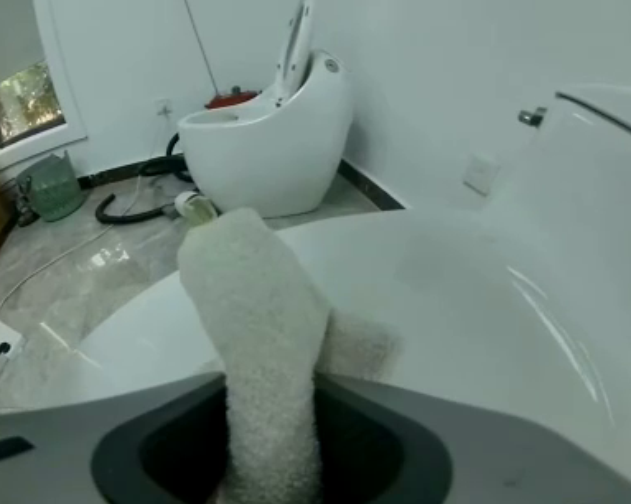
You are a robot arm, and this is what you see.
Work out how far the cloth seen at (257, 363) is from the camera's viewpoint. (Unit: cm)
8.9cm.

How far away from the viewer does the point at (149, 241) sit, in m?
0.867m.

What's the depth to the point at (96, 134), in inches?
41.2in.

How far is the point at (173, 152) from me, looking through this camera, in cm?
128.7cm.

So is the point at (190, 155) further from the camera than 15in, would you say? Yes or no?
Yes.

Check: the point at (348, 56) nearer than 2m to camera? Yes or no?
Yes.

